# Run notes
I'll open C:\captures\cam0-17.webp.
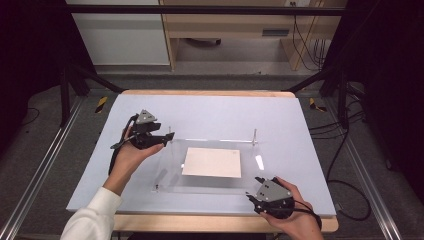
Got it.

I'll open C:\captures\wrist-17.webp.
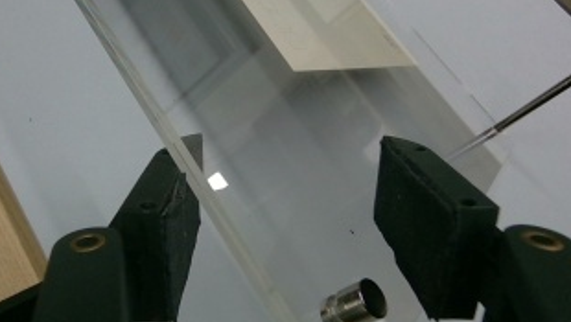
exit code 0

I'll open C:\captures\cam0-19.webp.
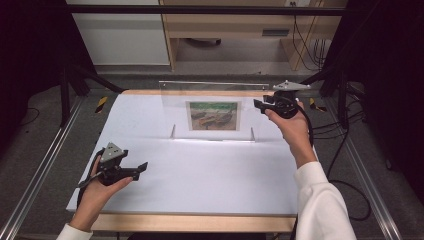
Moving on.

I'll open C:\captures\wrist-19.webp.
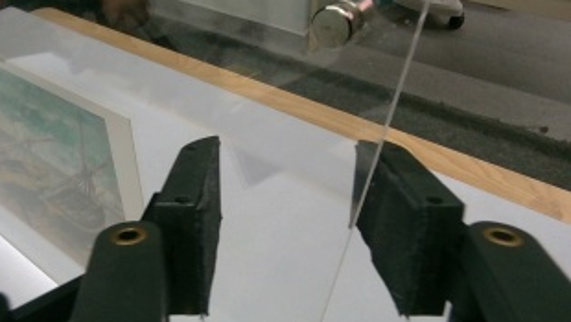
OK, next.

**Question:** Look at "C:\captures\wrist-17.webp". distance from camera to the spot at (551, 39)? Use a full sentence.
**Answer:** The depth at the spot at (551, 39) is 369 millimetres.

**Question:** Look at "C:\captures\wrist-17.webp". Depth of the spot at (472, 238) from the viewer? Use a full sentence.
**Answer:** Along the camera's viewing axis, the spot at (472, 238) is 72 millimetres out.

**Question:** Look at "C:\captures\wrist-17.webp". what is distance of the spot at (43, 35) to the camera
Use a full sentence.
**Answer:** The photo places the spot at (43, 35) at a depth of 168 millimetres.

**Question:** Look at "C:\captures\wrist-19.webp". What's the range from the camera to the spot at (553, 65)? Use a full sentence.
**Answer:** The distance from the camera to the spot at (553, 65) is 1490 millimetres.

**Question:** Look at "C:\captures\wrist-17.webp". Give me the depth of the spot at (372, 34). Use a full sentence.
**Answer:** The camera sees the spot at (372, 34) at a depth of 256 millimetres.

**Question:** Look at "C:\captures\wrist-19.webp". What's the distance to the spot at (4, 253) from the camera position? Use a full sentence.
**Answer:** The spot at (4, 253) lies at roughly 281 millimetres from the camera.

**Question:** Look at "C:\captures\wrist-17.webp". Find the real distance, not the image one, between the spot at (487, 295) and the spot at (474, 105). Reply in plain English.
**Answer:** Straight-line distance, the spot at (487, 295) to the spot at (474, 105): 228 millimetres.

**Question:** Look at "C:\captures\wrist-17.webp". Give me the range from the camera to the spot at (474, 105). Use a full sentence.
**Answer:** The range from the camera to the spot at (474, 105) is 271 millimetres.

